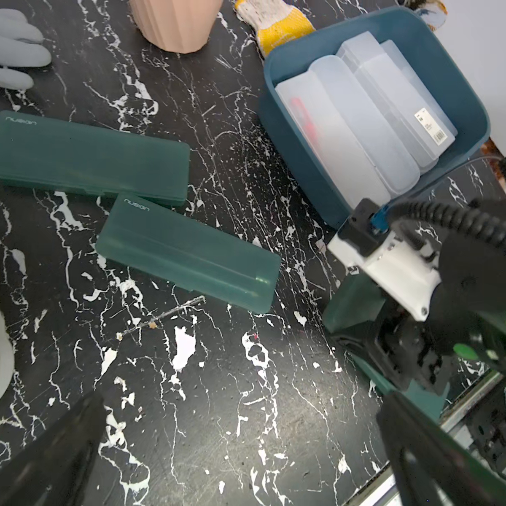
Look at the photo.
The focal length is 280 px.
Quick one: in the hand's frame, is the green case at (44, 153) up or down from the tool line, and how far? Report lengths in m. 0.037m up
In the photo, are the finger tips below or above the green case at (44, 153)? below
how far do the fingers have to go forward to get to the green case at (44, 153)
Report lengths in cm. 23.8cm
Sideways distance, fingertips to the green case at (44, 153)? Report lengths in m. 0.205m left
